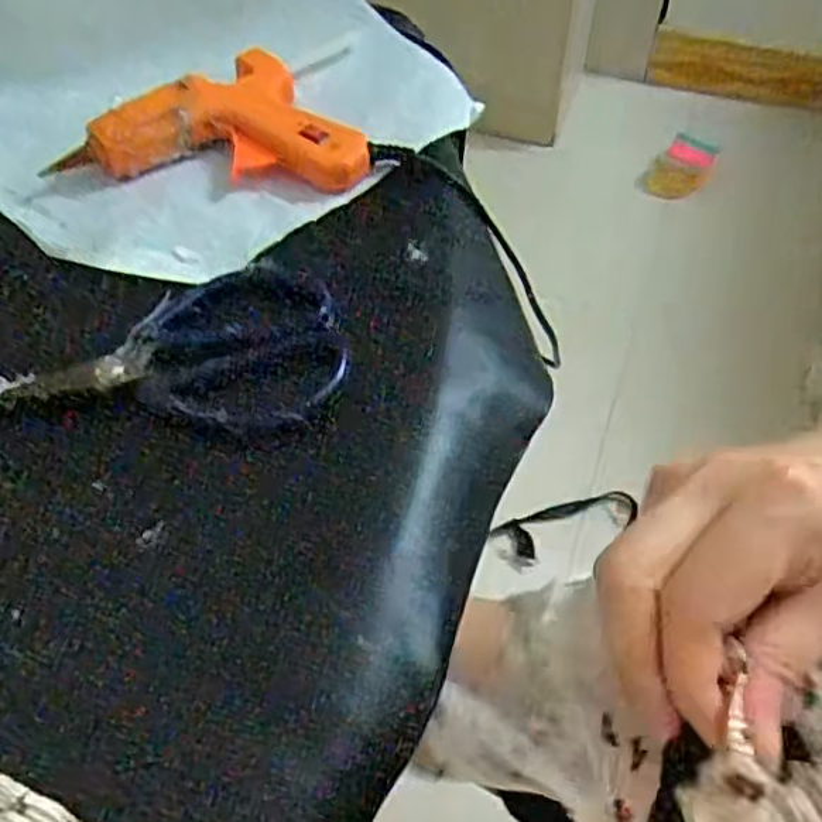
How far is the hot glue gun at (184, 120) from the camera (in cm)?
45.5
